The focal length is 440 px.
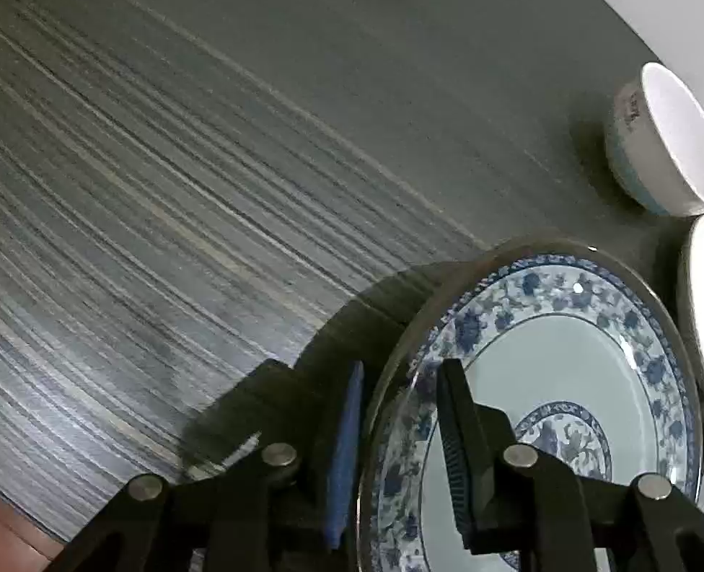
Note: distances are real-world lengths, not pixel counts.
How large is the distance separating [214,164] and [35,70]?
0.340ft

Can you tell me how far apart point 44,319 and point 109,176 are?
0.205ft

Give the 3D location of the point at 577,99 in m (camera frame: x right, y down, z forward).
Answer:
(0.176, -0.145, 0.300)

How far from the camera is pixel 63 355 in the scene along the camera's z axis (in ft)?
0.452

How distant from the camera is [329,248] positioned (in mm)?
191

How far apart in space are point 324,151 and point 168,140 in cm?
7.2

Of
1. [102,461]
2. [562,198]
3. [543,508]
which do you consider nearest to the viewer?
[543,508]

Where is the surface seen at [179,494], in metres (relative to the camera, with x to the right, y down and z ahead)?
(-0.034, 0.041, 0.077)

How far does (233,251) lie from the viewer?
0.175 meters

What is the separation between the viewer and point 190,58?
0.606 feet

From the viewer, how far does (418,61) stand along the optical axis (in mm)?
240

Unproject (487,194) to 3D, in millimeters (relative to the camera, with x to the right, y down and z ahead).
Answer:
(73, -49, 233)

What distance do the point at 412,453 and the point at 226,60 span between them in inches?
7.40

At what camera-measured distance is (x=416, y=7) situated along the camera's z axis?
0.832ft

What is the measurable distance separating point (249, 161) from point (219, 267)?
1.96 inches

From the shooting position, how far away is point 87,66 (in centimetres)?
16.2

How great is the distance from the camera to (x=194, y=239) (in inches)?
6.73

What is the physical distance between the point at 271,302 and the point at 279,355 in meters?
0.021

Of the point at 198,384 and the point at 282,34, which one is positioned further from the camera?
the point at 282,34

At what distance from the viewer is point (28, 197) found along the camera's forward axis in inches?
5.59

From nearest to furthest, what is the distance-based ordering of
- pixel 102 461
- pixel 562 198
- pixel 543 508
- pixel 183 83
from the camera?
pixel 543 508, pixel 102 461, pixel 183 83, pixel 562 198

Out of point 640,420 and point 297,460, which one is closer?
point 297,460

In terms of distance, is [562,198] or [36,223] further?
[562,198]
